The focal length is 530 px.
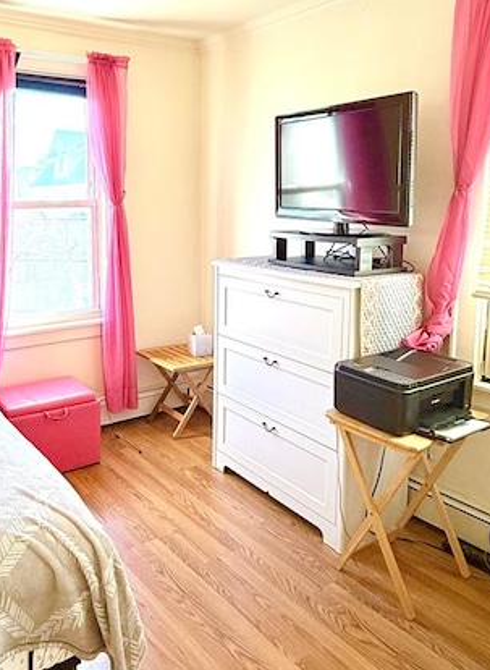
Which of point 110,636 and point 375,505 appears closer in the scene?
point 110,636

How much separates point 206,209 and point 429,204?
1.53 m

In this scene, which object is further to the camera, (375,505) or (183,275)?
(183,275)

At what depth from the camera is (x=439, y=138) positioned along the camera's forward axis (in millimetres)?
2351

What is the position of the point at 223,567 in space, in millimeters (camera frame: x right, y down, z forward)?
(-123, 890, 2251)

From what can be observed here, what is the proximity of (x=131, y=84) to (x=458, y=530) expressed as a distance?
9.36ft

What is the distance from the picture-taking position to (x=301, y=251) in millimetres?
3029

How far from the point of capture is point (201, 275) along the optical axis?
3.66m

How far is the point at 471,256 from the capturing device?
2354mm

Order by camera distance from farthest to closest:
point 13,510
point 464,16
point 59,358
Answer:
point 59,358 → point 464,16 → point 13,510

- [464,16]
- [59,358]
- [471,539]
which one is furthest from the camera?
[59,358]

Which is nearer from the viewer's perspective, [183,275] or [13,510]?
[13,510]

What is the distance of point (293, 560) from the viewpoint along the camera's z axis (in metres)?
2.34

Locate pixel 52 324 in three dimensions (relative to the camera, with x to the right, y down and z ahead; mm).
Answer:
(-1171, -79, 3000)

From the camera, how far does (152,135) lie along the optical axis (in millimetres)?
3198

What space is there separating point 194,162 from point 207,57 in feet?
2.25

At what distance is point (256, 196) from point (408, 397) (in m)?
1.65

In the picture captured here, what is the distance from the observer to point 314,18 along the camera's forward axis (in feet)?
8.77

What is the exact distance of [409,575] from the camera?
7.68 feet

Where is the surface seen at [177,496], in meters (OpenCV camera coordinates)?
(-0.37, 0.76, 2.71)

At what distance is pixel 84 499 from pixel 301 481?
102 cm

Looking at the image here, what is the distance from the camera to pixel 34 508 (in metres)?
1.37

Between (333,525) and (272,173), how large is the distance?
5.97ft
